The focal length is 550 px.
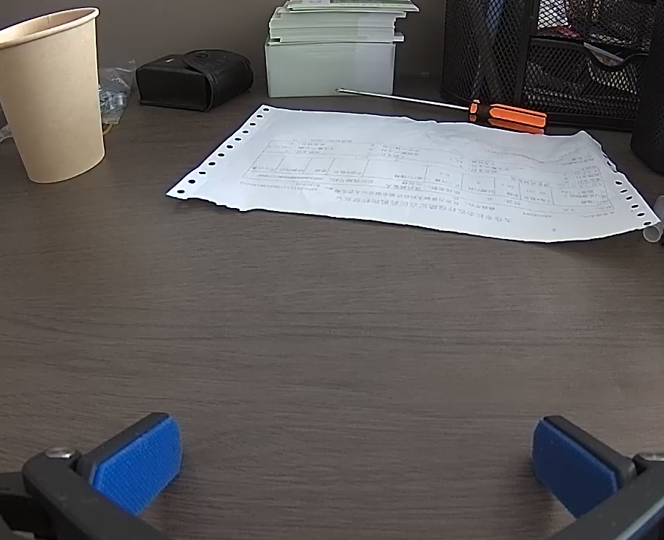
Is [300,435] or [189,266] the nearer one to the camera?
[300,435]

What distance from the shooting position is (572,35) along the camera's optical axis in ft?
1.078

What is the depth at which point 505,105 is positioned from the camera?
361 millimetres

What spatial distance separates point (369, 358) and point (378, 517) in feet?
0.197

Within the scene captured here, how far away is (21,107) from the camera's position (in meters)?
0.272

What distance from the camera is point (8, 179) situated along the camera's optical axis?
0.314m

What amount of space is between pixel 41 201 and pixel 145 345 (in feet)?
0.504

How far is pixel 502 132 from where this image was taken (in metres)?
0.336

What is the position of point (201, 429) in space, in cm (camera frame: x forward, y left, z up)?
(16.0, 4.0, -4.8)

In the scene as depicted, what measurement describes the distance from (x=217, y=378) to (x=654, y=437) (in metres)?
0.146

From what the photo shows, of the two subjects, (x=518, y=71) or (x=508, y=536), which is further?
(x=518, y=71)

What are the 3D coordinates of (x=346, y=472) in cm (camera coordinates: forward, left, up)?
(14.7, -0.4, -5.7)

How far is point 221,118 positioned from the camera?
37.0 cm

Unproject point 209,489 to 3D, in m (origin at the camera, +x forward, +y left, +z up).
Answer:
(0.143, 0.035, -0.061)

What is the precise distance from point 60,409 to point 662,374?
211mm

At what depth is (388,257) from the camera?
230 millimetres

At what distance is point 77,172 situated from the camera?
12.16 inches

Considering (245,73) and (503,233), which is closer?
(503,233)

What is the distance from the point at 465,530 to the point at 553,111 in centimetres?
31.4

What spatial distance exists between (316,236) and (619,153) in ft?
0.726

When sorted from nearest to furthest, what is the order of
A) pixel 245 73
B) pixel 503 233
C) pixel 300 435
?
1. pixel 300 435
2. pixel 503 233
3. pixel 245 73

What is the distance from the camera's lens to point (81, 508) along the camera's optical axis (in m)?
0.070

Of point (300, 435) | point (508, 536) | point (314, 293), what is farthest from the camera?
point (314, 293)
